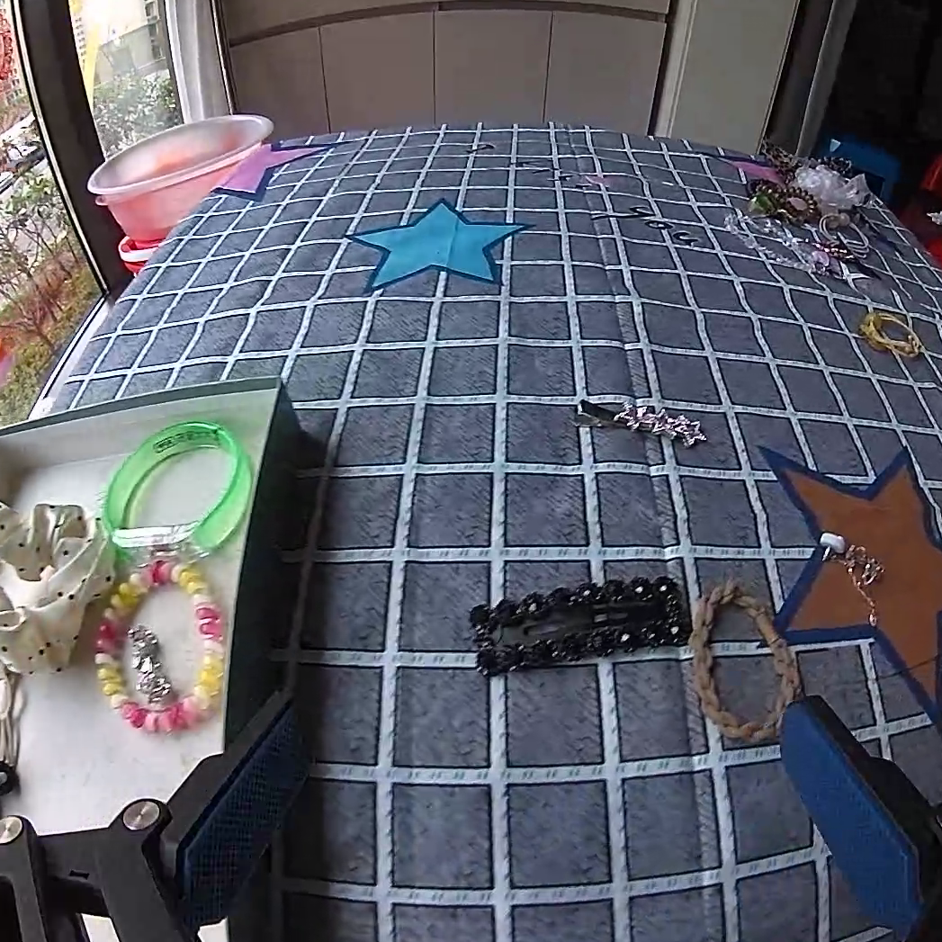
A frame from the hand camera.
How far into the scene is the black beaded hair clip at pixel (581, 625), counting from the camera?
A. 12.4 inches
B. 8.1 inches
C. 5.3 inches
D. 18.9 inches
B
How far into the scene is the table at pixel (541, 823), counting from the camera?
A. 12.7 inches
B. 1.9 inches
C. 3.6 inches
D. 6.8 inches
D
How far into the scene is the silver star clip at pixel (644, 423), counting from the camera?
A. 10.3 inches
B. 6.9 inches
A
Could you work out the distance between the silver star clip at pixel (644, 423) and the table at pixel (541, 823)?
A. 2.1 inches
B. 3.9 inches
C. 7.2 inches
C
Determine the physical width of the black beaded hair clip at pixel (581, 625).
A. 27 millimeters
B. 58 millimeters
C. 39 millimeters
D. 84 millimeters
A
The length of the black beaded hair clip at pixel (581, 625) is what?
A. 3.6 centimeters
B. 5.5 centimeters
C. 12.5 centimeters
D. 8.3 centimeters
D
